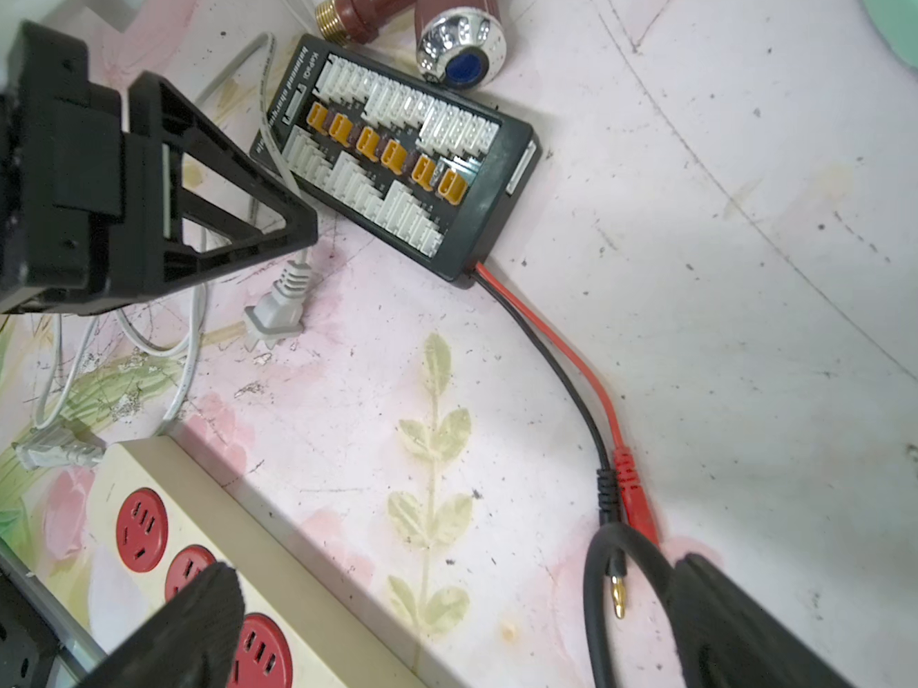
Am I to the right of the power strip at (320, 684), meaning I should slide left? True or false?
True
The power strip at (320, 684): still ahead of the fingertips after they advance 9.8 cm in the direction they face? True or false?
False
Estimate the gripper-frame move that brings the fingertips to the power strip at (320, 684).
Left: 5.1 cm; down: 11.3 cm; forward: 4.0 cm
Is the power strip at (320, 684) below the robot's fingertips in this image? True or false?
True
